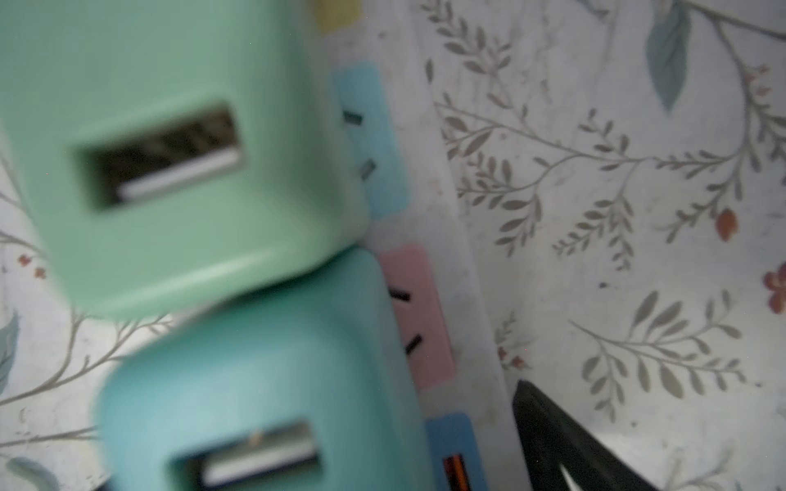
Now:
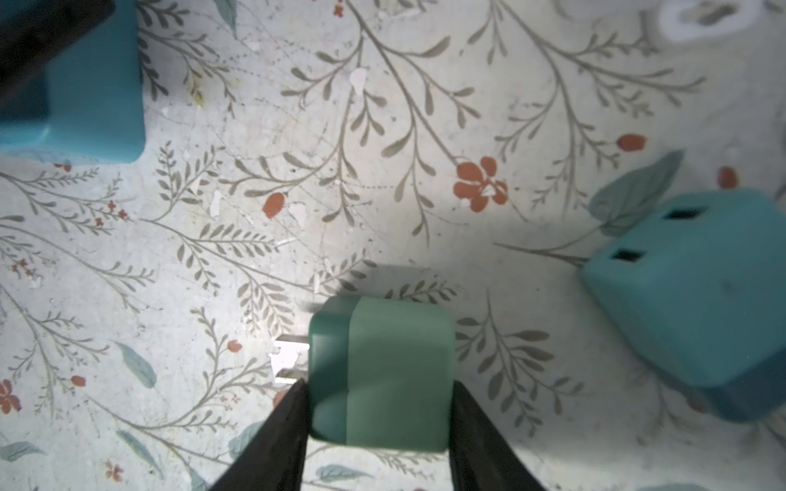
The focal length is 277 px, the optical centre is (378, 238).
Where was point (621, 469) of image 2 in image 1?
out of view
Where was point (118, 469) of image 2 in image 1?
out of view
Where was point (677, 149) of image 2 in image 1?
out of view
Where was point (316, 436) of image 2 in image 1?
moved
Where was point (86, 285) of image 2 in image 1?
out of view
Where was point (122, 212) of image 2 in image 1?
out of view
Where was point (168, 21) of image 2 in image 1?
out of view
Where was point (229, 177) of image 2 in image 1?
out of view
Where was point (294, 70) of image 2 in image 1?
out of view
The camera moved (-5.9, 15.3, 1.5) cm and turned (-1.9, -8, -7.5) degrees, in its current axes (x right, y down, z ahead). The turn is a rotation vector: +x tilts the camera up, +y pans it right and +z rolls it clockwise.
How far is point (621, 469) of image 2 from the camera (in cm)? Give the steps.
In image 1: out of view, so can't triangulate
Depth by eye ~ 10.1 cm
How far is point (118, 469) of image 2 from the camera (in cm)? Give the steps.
In image 1: out of view, so can't triangulate
Depth by eye ~ 13.5 cm
